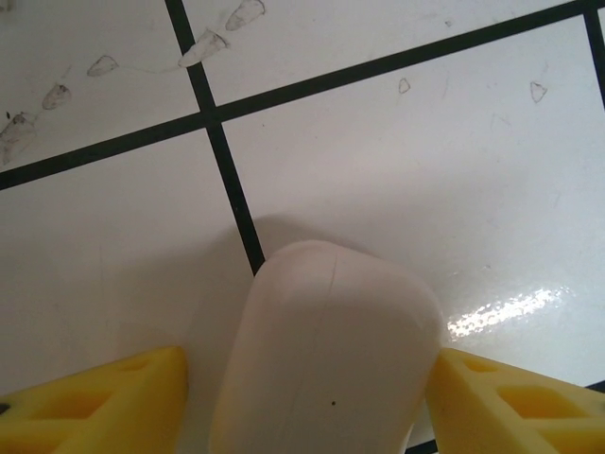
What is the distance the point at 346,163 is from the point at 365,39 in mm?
31

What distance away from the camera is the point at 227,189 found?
3.63 inches

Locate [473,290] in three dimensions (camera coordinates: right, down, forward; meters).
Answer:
(0.046, 0.016, 0.099)

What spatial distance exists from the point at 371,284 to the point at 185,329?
0.048 metres

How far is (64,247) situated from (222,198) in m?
0.040

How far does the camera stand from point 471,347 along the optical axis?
10.0 centimetres

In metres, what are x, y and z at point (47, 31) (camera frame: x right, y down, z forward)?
(-0.059, -0.046, 0.087)

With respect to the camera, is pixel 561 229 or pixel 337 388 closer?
pixel 337 388

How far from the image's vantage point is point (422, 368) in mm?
82

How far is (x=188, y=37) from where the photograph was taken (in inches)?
3.50

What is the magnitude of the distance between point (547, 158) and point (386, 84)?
1.85 inches

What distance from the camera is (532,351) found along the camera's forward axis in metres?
0.101

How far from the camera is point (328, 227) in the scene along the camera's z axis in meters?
0.095

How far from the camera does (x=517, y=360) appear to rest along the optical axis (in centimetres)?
10.1

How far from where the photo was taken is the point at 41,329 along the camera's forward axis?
0.092 metres
